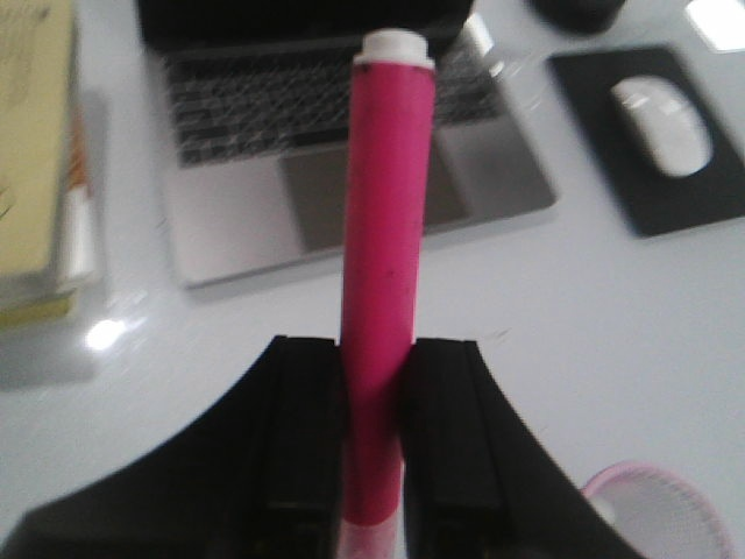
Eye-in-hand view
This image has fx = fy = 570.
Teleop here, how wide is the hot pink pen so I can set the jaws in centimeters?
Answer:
Approximately 1.3 centimeters
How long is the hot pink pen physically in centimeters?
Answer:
Approximately 9.5 centimeters
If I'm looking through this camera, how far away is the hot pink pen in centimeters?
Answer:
Approximately 9.1 centimeters
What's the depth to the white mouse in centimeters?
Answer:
Approximately 52.9 centimeters
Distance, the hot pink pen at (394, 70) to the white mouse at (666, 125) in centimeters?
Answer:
Approximately 52.0 centimeters
